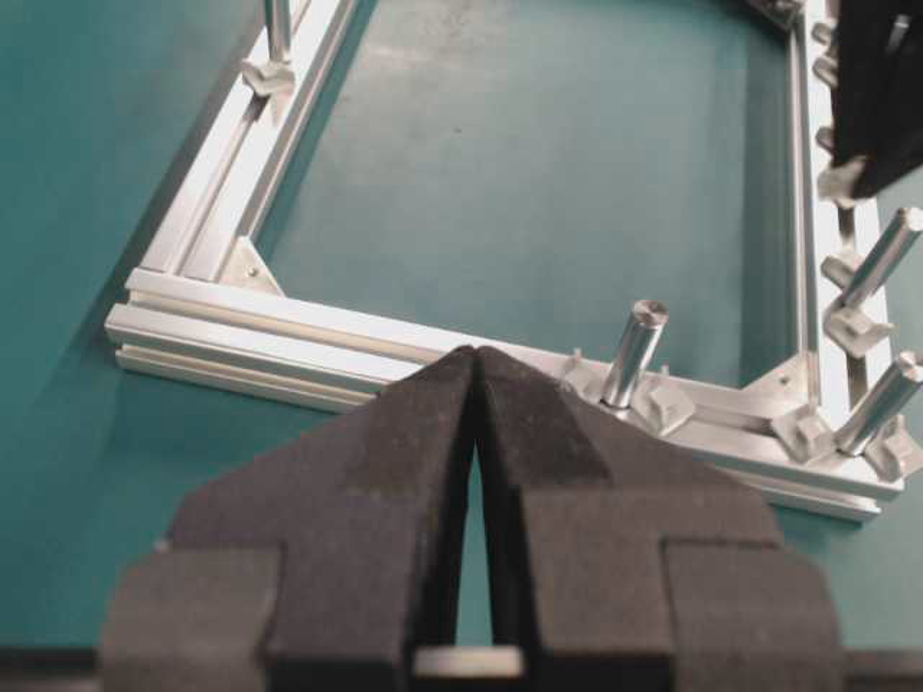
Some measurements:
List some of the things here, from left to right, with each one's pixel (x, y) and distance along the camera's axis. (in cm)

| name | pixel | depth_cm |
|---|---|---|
| silver aluminum frame | [202, 307] | 35.3 |
| silver metal rod | [280, 45] | 42.8 |
| silver metal rod | [646, 320] | 29.7 |
| gray plastic clip | [662, 405] | 33.5 |
| gray plastic clip | [804, 431] | 33.3 |
| gray plastic clip | [893, 453] | 33.4 |
| silver metal rod | [903, 378] | 29.5 |
| silver metal rod | [906, 227] | 33.3 |

